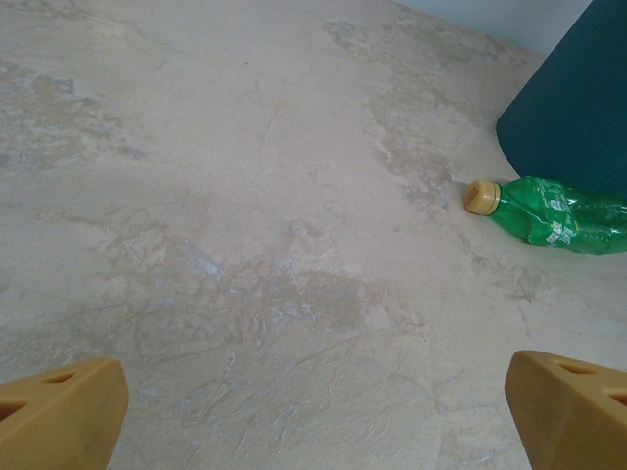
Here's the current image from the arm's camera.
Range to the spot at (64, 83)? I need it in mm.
I'd say 280 mm.
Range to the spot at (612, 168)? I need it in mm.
I'd say 359 mm.
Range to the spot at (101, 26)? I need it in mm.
I'd say 328 mm.
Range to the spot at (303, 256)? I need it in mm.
I'd say 267 mm.
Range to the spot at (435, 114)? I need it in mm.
I'd say 436 mm.
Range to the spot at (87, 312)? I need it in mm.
I'd say 201 mm.
